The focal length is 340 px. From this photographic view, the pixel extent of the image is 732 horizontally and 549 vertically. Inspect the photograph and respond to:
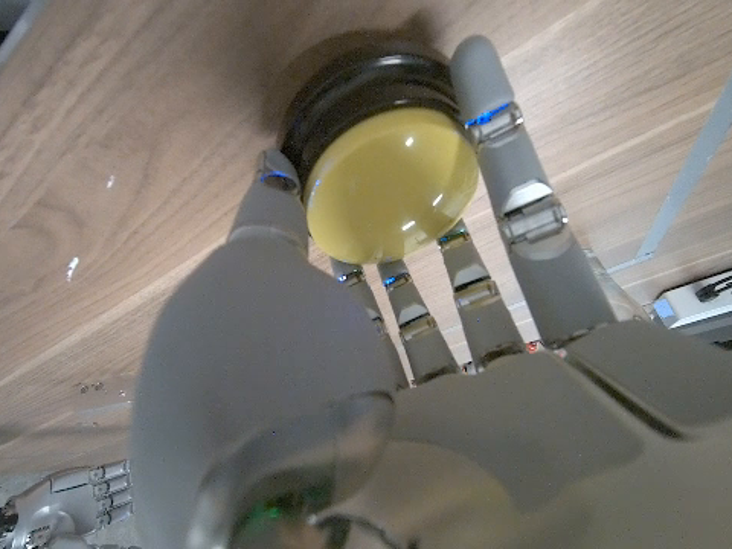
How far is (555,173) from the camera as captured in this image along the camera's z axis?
0.751ft

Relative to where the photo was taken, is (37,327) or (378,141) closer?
(378,141)

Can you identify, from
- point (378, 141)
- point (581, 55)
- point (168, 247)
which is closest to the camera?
point (378, 141)

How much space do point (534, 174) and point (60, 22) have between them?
0.150 m

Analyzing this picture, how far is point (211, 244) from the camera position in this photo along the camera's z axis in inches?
8.23

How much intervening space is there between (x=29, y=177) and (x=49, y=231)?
3.7cm

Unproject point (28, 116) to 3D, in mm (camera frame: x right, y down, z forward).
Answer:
(-127, -54, 124)

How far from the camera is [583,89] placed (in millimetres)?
176

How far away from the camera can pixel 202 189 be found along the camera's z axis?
0.564ft

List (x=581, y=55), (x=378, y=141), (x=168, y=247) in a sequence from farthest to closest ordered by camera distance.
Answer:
(x=168, y=247), (x=581, y=55), (x=378, y=141)

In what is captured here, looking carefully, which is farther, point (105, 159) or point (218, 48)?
point (105, 159)

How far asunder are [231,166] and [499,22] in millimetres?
127

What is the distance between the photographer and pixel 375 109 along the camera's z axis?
0.111m

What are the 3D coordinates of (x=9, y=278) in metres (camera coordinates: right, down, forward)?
(-0.213, 0.002, 0.192)

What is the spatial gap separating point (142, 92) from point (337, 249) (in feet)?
0.300

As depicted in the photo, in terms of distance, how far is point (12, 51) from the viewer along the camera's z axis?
0.354ft

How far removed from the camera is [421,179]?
4.88 inches

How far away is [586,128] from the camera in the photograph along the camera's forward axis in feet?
0.659

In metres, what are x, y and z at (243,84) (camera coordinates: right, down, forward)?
(-0.048, -0.068, 0.134)

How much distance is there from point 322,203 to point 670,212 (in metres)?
0.347

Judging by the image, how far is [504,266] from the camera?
333 millimetres

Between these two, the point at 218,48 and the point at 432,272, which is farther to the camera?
the point at 432,272

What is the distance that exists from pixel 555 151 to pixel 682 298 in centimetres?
50.2
